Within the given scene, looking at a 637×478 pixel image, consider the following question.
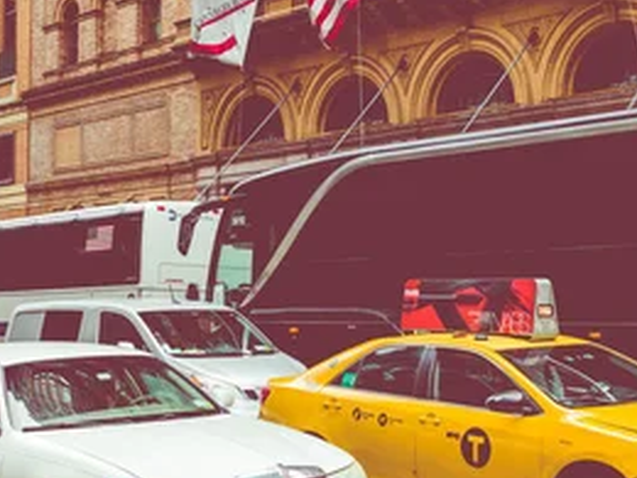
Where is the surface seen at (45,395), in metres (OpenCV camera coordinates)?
(-1.79, 1.02, 8.26)

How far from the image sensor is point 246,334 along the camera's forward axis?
599 inches

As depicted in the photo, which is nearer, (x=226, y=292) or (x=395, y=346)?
(x=395, y=346)

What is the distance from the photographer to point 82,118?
123 ft

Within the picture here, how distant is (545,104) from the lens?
24.0 metres

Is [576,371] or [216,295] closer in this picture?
[576,371]

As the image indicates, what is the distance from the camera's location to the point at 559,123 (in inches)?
562

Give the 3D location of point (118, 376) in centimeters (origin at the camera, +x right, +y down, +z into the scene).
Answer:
(-137, 94, 866)

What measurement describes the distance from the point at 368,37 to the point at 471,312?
15738mm

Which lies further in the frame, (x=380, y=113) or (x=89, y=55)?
(x=89, y=55)

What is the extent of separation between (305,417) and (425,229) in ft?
17.9

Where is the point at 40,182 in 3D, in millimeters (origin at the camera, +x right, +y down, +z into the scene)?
(-8659, -1755, 38987)

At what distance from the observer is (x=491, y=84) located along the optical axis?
85.7 ft

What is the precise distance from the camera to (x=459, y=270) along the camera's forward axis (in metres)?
15.1

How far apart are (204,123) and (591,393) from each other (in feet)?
80.9

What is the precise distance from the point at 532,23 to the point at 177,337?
42.1 ft

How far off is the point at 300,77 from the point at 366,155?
1411 centimetres

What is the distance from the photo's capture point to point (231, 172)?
31.5 metres

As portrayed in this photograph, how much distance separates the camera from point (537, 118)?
953 inches

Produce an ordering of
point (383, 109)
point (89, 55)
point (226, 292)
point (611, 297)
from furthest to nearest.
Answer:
point (89, 55), point (383, 109), point (226, 292), point (611, 297)

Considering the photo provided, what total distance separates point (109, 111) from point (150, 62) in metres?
2.74

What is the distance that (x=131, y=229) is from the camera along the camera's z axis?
23.0m

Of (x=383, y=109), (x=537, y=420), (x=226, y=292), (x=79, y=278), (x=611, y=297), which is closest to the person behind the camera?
(x=537, y=420)
